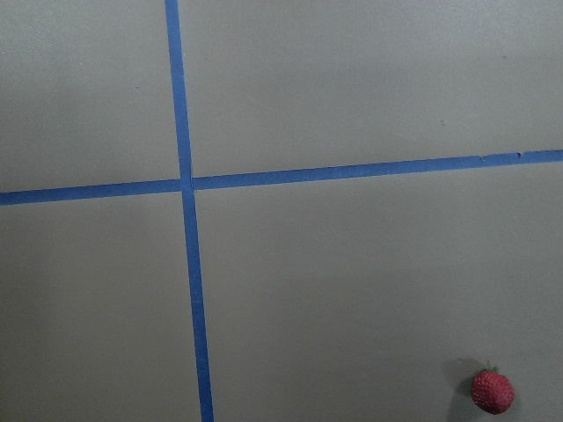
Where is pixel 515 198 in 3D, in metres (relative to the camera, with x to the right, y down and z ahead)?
(0.187, -0.012, 0.326)

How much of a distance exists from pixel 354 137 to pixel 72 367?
29.0 centimetres

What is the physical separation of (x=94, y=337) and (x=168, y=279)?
75mm

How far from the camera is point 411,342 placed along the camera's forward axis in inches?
12.93

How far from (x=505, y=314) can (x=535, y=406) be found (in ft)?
0.27

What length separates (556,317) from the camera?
0.33 metres

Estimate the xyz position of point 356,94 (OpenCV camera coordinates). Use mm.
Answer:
(59, -94, 322)

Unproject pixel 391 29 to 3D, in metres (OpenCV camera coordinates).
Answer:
(0.086, -0.144, 0.321)

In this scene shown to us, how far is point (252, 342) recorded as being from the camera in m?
0.33

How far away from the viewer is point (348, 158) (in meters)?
0.32

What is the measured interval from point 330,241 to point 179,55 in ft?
0.61

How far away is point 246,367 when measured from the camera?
327mm

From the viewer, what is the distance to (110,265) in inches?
12.73

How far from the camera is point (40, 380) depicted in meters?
0.33

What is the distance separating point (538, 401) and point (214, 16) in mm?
404

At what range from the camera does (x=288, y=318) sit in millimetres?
327

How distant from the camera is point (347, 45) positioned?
12.61 inches

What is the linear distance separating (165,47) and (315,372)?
282 mm
